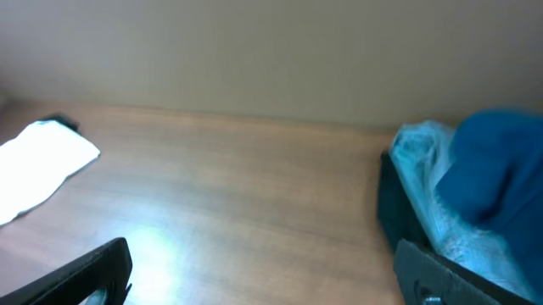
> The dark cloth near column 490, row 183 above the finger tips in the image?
yes
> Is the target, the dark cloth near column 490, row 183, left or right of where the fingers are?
right
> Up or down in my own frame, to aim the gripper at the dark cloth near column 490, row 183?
down
